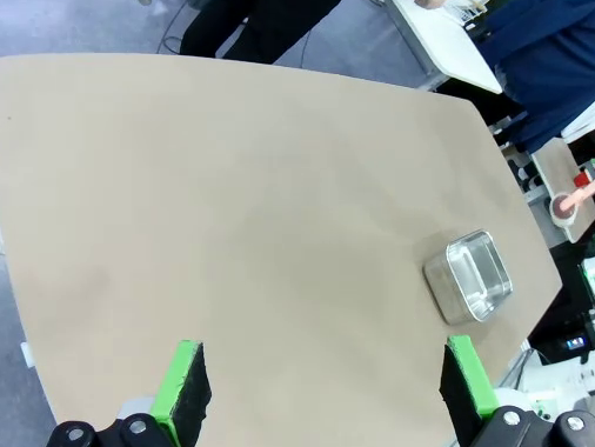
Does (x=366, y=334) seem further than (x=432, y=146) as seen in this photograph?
No

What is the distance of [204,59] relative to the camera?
1.749ft

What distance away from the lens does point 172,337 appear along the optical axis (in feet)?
1.18

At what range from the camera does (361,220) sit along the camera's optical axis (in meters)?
0.59

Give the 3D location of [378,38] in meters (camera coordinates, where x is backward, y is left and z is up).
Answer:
(-2.967, -0.593, 1.397)

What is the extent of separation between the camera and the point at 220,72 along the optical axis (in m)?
0.54

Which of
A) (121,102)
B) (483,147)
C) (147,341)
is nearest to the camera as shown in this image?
(147,341)

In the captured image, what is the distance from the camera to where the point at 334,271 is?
517 millimetres

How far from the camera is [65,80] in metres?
0.39

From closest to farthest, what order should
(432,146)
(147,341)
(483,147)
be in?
(147,341) < (432,146) < (483,147)

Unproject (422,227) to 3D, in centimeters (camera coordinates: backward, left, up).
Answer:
(-68.1, -20.6, -0.6)

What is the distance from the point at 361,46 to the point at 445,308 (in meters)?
2.51

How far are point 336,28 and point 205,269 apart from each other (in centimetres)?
261.5

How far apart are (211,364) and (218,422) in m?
0.05

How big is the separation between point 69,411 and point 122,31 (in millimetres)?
1639

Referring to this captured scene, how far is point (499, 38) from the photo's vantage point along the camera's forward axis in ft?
5.47

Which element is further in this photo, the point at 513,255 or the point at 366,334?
the point at 513,255

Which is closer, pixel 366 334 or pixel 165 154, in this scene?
pixel 165 154

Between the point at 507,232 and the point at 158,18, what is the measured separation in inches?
64.24

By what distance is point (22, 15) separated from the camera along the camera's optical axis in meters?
1.25

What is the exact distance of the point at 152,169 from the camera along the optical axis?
418 millimetres

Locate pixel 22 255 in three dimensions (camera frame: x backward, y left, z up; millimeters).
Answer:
(-303, 229, -26)

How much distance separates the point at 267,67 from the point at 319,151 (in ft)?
0.50
